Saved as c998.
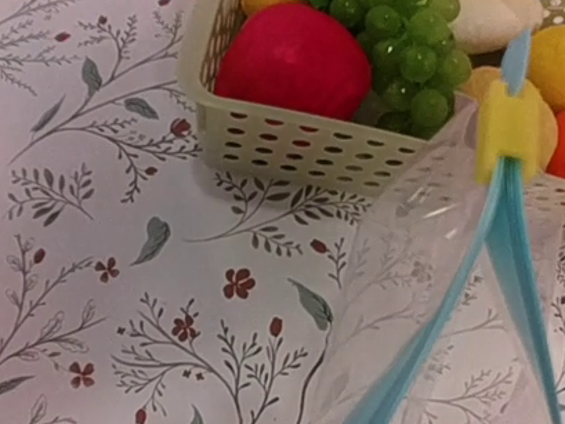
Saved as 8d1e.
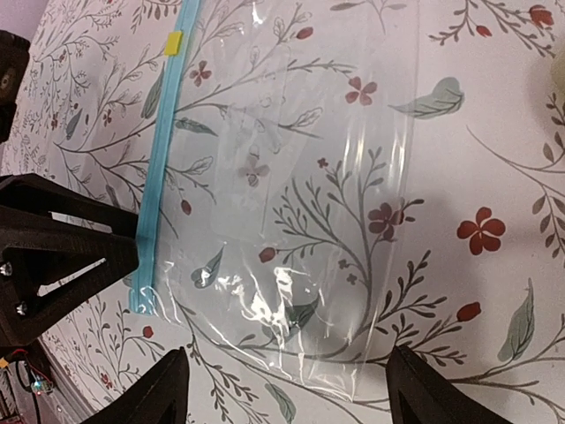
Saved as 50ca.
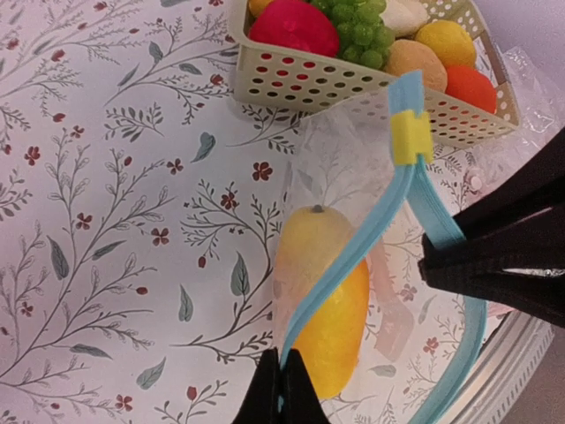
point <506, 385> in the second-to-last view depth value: 0.08 m
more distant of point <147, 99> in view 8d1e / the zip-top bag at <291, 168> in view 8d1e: point <147, 99> in view 8d1e
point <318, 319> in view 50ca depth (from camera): 0.14 m
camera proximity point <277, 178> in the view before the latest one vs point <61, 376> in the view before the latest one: point <277, 178> in the view before the latest one
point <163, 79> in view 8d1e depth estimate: 0.15 m
